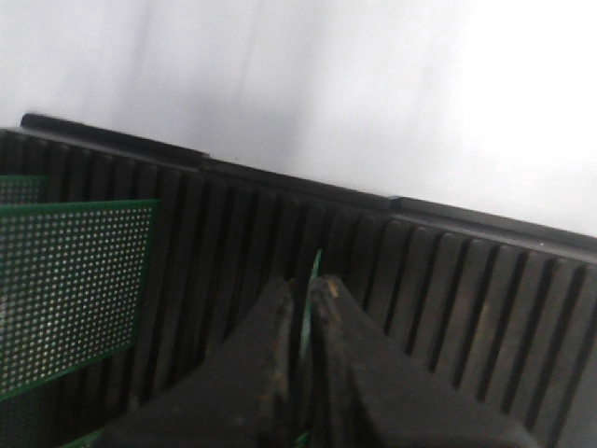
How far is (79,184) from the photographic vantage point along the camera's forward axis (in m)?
0.184

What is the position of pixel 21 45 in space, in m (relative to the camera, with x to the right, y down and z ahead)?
(-0.137, -0.078, 0.228)

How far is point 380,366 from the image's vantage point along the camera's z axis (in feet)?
0.242

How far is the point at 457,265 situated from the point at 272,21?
132 millimetres

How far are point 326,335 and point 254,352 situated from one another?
0.017 m

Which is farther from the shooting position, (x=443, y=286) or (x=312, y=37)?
(x=312, y=37)

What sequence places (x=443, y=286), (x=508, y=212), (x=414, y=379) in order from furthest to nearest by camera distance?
(x=508, y=212) → (x=443, y=286) → (x=414, y=379)

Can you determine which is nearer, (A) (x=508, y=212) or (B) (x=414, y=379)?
(B) (x=414, y=379)

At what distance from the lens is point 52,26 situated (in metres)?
0.225

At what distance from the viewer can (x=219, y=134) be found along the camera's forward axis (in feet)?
0.694

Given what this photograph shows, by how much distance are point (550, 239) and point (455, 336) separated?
60 millimetres

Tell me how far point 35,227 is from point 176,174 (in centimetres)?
5.7

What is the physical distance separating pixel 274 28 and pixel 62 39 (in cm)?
10.5

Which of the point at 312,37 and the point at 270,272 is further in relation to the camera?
the point at 312,37

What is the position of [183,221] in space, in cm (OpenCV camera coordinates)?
(-4.6, 0.7, 18.0)

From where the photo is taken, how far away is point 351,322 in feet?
0.305

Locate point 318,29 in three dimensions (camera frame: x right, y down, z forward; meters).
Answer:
(0.009, -0.077, 0.204)

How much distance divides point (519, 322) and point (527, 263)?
0.021m

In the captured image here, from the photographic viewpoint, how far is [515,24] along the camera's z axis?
0.190 metres

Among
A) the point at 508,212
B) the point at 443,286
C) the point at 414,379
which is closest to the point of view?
the point at 414,379

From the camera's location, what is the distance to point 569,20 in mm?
187

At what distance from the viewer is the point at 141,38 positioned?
0.217m

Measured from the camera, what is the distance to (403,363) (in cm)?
7.6
